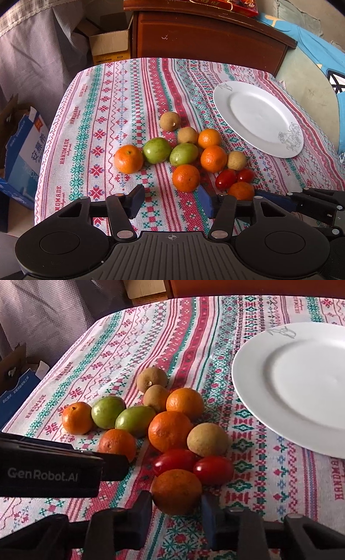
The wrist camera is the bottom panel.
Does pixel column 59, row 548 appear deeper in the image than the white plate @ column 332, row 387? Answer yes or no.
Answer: No
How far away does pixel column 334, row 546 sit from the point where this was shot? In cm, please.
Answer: 6.5 cm
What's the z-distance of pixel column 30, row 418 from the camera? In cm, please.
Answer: 29.4 cm
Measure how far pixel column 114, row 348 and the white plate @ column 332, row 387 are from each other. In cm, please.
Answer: 29.0 cm
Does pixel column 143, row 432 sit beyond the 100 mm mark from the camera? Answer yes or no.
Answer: Yes
